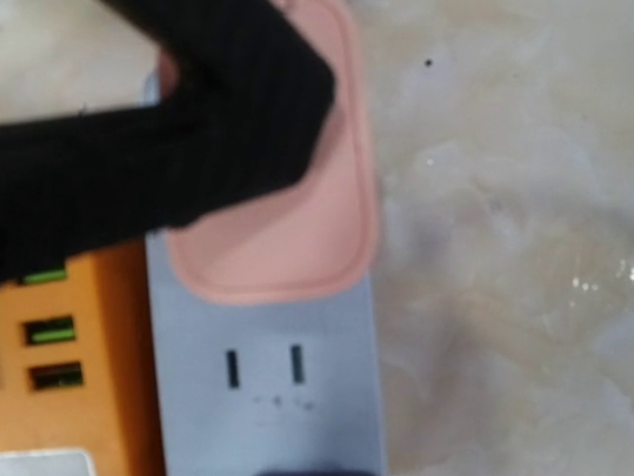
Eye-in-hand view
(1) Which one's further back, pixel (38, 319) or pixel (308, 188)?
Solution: Pixel (38, 319)
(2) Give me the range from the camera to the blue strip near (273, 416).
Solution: 11.4 centimeters
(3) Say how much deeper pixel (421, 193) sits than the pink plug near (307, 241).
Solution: 6.8 centimeters
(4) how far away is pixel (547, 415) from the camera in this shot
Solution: 14.1 centimeters
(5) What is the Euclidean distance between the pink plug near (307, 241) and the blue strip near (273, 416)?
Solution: 5.1 centimeters
